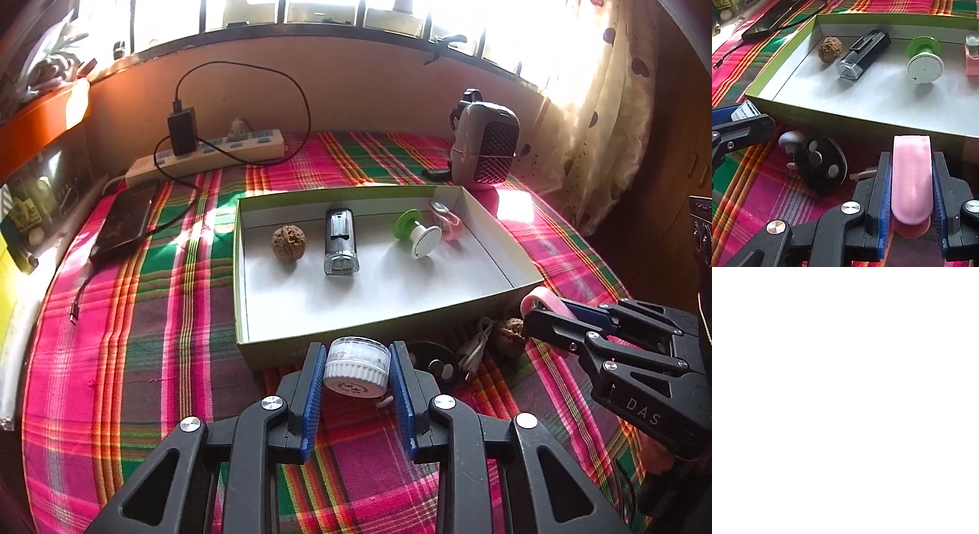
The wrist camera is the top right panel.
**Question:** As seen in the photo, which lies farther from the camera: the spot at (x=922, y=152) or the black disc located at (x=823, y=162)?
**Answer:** the black disc located at (x=823, y=162)

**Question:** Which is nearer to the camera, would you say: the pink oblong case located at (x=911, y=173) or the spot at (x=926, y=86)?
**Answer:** the pink oblong case located at (x=911, y=173)

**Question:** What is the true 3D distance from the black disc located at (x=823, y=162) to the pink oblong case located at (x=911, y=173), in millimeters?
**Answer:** about 87 mm

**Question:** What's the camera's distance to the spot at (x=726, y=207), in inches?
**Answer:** about 8.1 in

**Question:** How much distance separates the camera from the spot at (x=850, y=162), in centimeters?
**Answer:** about 19.5 cm

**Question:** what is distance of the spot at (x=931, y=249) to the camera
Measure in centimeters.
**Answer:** about 13.8 cm

